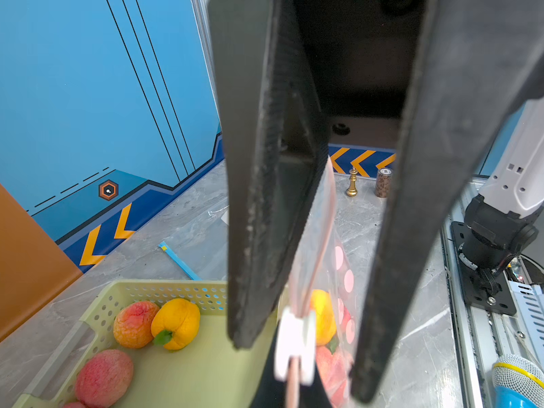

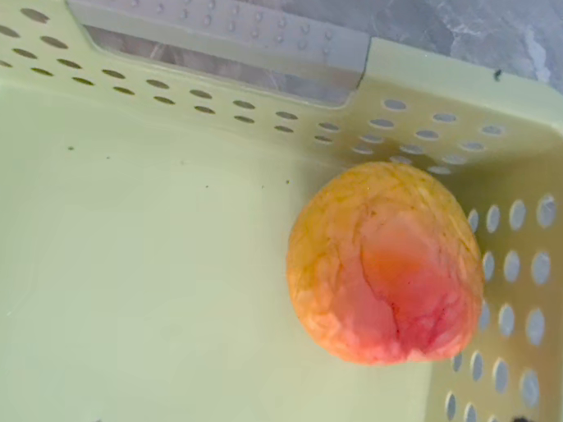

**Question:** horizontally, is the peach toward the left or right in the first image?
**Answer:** left

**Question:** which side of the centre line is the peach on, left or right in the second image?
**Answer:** right

